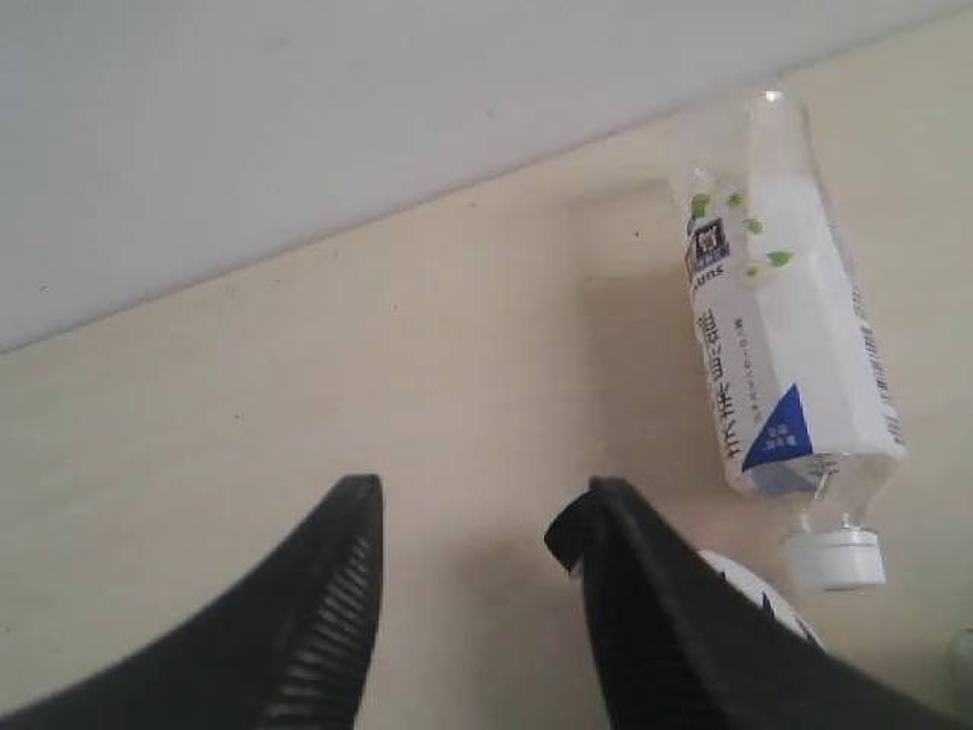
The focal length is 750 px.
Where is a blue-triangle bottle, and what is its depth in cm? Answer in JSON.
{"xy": [791, 349], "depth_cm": 27.2}
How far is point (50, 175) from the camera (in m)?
0.338
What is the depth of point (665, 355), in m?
0.348
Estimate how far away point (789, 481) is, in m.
0.276
